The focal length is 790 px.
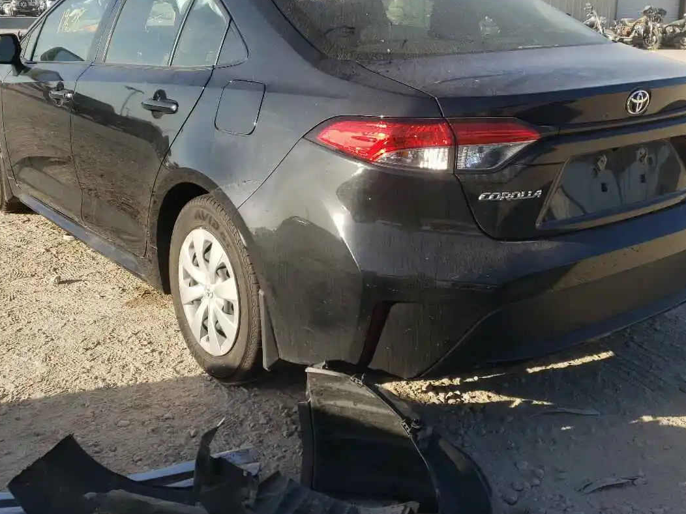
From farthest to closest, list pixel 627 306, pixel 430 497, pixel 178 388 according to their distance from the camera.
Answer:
pixel 178 388
pixel 627 306
pixel 430 497

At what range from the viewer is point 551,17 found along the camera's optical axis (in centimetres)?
336

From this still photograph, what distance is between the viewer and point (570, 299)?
2.48 m

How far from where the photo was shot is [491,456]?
8.86 ft

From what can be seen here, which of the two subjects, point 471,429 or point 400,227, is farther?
point 471,429

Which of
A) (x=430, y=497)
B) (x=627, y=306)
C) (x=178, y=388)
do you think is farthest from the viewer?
(x=178, y=388)

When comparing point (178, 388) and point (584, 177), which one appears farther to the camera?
point (178, 388)

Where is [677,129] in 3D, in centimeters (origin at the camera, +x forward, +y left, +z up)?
(273, -119, 45)

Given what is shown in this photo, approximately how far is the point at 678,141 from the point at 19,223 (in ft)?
14.1

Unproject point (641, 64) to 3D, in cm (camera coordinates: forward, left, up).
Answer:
(279, -108, 70)

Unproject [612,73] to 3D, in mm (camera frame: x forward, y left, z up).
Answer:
(2592, -909, 617)

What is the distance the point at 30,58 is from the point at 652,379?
3.89m

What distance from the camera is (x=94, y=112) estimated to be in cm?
368

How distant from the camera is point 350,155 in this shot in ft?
7.82

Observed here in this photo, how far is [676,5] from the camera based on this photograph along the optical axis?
117 feet

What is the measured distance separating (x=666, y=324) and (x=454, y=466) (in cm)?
189

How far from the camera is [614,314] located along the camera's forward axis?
265 cm

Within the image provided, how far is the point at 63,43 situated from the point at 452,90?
2824mm

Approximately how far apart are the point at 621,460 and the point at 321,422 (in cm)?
103

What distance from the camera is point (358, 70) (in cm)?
250

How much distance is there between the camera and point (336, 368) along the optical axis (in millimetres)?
2631

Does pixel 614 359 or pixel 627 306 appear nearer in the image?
pixel 627 306

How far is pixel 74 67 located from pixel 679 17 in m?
37.0
